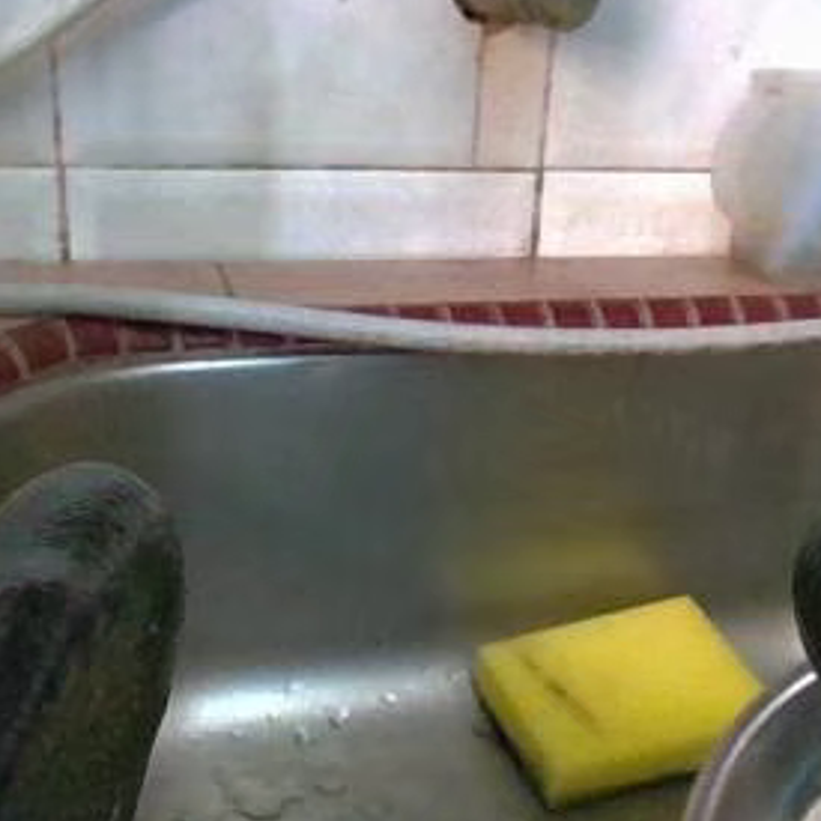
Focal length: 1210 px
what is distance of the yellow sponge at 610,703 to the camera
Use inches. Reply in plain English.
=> The yellow sponge at 610,703 sits 16.8 in from the camera.
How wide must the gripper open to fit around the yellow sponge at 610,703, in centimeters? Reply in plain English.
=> The yellow sponge at 610,703 is roughly 6.3 cm across.
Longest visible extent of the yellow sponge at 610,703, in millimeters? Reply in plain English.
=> The actual length of the yellow sponge at 610,703 is close to 92 mm.
